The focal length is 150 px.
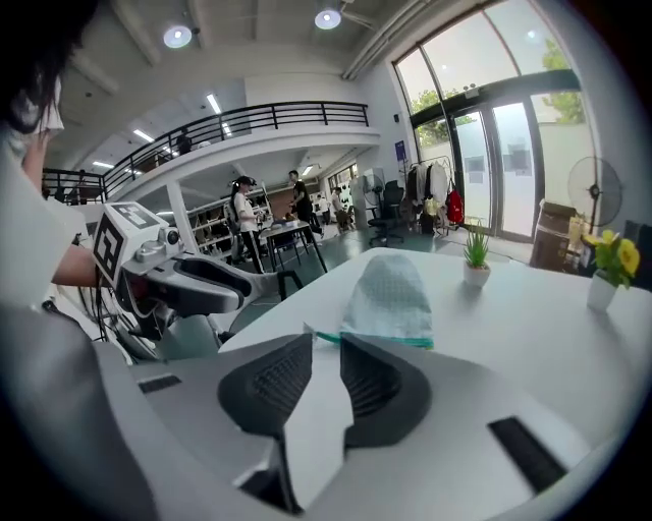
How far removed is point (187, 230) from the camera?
2.685m

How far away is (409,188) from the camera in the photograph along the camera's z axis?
9.887ft

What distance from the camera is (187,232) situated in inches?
105.95

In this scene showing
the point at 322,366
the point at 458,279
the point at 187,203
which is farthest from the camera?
the point at 187,203

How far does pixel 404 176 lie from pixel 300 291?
4.008 meters

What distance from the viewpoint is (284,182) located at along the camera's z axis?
5.222 m

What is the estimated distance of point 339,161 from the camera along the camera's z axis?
15.475ft

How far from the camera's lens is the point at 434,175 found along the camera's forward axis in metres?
2.397

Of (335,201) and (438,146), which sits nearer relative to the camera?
(438,146)

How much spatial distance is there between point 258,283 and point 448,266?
34.79 inches

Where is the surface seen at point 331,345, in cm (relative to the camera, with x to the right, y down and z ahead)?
(0.8, 14.2, 22.2)

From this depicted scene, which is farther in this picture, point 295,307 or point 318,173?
point 318,173

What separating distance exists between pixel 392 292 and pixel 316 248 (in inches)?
67.00

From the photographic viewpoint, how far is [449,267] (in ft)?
1.142

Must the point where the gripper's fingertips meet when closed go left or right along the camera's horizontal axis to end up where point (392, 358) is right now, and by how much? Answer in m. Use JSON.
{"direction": "right", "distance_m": 0.038}

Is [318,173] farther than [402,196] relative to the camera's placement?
Yes

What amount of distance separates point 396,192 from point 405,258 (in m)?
2.842

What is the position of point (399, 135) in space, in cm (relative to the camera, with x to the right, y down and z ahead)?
(175.3, -287.8, 290.0)

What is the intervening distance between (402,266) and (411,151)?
400.6 centimetres

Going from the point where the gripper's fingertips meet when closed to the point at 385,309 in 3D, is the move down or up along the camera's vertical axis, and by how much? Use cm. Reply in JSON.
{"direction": "down", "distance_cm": 3.6}

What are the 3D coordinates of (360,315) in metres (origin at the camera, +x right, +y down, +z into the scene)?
(0.055, 0.098, 0.239)

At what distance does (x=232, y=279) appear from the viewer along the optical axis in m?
0.168

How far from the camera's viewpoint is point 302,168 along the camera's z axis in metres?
4.563

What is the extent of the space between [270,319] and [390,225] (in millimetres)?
2796

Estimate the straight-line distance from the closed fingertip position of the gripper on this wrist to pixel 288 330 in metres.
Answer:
0.197

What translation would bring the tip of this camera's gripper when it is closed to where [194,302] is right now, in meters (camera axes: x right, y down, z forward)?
(-0.127, -0.006, 0.017)

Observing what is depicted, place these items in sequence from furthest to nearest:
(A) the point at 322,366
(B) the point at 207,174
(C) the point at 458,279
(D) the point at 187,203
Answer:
(D) the point at 187,203
(B) the point at 207,174
(C) the point at 458,279
(A) the point at 322,366
